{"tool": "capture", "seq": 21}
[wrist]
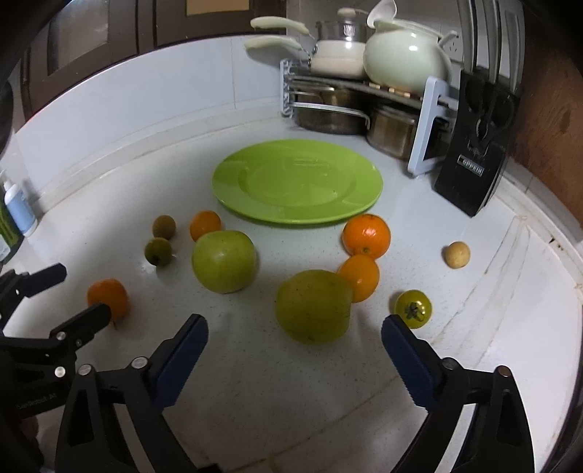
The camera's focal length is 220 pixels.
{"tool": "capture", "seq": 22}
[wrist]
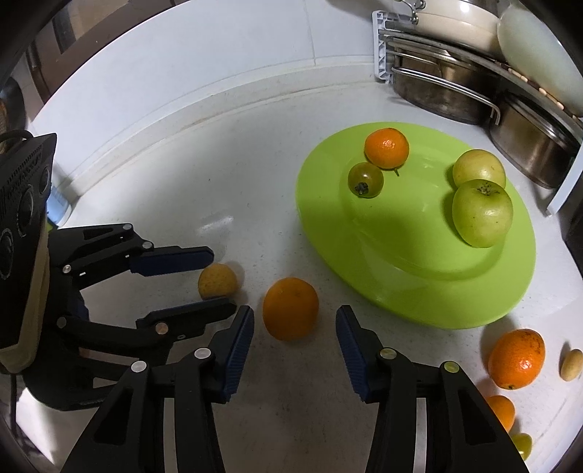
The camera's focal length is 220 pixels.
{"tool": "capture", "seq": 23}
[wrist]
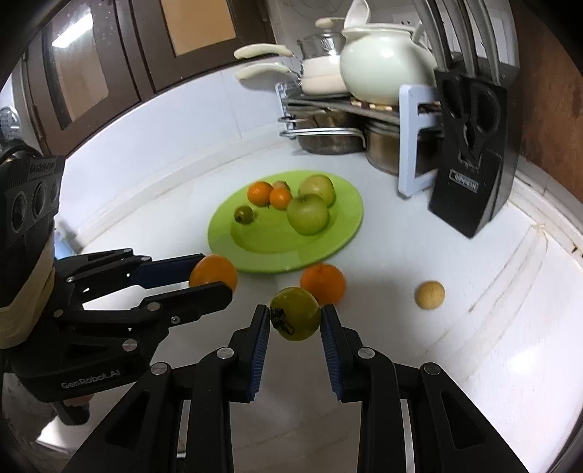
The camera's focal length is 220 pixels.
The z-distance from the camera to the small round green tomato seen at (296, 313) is 10.7 cm.
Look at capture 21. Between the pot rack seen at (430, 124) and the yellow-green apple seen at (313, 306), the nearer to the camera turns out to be the yellow-green apple.
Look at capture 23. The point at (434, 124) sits 22.4 cm from the camera.
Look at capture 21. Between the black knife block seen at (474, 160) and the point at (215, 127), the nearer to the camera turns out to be the black knife block seen at (474, 160).
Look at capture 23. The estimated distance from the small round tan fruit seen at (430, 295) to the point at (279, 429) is 17.3 cm.
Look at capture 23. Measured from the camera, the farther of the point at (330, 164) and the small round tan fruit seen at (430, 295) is the point at (330, 164).
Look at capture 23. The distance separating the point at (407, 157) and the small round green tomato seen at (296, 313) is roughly 24.6 cm.
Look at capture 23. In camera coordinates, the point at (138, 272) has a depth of 12.4 cm.
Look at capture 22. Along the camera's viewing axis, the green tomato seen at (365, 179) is 15.3 cm out.
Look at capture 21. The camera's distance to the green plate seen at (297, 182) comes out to 27.9 cm.
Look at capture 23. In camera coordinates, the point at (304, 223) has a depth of 25.5 cm.
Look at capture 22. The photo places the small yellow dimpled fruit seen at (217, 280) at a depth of 13.4 cm.
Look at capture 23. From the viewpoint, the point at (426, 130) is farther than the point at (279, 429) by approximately 12.1 cm.
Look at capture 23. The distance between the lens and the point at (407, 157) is 24.3 cm.
